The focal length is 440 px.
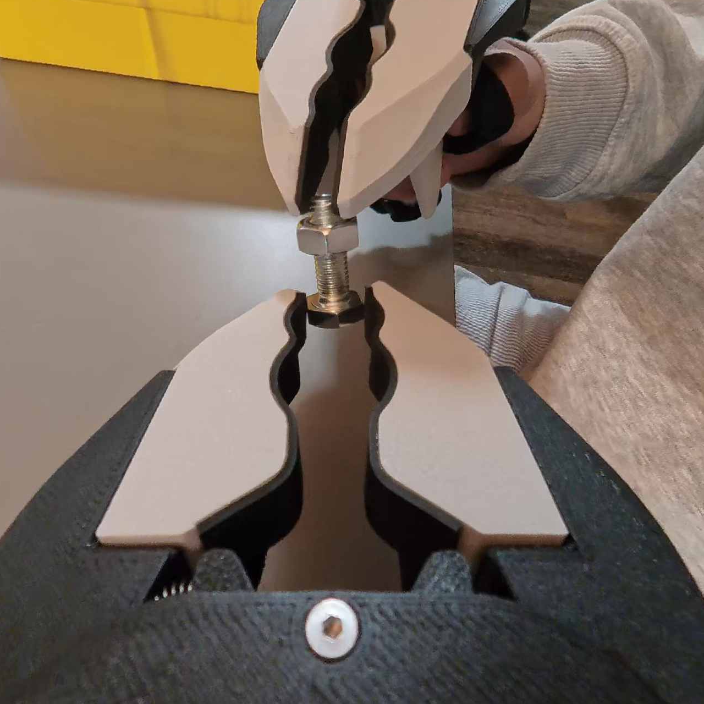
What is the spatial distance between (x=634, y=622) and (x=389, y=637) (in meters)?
0.03

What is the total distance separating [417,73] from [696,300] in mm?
151

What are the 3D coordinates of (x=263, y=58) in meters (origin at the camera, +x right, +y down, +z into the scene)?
(-0.028, -0.094, 0.135)

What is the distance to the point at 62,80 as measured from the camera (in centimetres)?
32.1

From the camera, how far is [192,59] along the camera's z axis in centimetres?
31.5

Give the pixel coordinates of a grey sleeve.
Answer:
(641,96)

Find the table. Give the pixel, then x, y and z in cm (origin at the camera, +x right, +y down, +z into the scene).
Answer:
(12,285), at (-16.8, -3.4, 21.3)

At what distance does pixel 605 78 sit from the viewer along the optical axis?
0.23 meters

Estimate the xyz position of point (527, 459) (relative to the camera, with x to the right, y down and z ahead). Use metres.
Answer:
(0.029, 0.018, 0.076)

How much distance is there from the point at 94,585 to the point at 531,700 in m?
0.05

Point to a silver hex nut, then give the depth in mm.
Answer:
(327,238), 115 mm

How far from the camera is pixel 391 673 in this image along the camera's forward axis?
4.9 cm

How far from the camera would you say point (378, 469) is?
7.4 centimetres

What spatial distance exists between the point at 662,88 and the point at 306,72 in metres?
0.24

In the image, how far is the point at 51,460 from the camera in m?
0.17

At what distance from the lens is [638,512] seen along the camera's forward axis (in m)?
0.07

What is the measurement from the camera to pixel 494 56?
0.17 metres
